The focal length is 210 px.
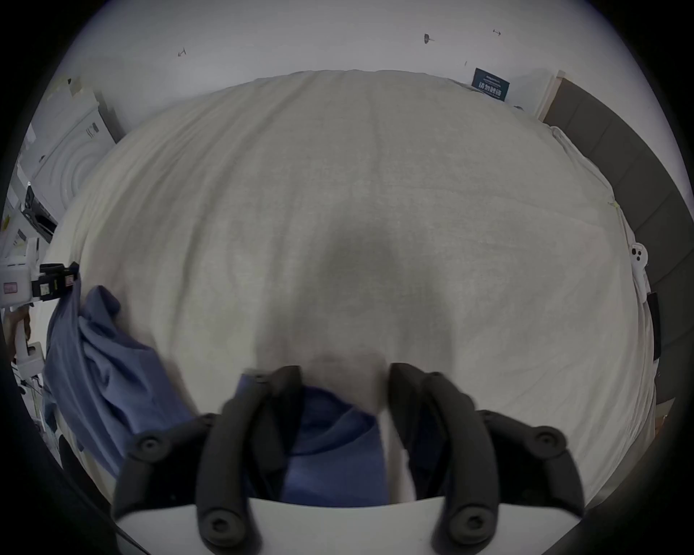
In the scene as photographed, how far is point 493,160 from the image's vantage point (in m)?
0.192

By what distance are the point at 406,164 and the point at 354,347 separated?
169 millimetres

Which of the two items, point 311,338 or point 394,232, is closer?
point 311,338

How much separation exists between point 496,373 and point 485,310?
4.3 cm

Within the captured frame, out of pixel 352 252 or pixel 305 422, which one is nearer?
pixel 305 422

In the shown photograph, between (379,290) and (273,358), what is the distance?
0.073 meters

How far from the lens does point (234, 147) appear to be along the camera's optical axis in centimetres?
19.0

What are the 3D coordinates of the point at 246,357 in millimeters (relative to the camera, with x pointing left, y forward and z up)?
(58, 104, -46)

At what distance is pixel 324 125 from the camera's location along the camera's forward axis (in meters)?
0.207

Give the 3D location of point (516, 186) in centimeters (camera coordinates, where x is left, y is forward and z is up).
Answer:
(-20.1, 17.3, 10.9)

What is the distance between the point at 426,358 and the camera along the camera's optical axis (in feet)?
0.346

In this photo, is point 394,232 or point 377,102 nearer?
point 394,232

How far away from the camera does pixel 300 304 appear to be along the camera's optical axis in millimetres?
117

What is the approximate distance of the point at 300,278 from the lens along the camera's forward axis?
0.406 ft

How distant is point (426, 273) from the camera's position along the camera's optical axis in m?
0.127

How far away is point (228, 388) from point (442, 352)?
0.417 ft

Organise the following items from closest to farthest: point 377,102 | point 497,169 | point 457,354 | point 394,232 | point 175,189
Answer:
point 457,354 → point 394,232 → point 175,189 → point 497,169 → point 377,102

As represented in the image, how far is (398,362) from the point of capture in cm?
10.5

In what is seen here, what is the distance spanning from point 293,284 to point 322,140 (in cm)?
16.7

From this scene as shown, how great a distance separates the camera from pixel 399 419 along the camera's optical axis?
89 millimetres

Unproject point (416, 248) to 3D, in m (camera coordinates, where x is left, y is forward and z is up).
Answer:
(-0.047, 0.134, 0.020)

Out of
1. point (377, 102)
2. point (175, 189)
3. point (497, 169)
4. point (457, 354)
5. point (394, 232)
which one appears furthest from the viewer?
point (377, 102)

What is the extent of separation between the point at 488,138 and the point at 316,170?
0.283 meters
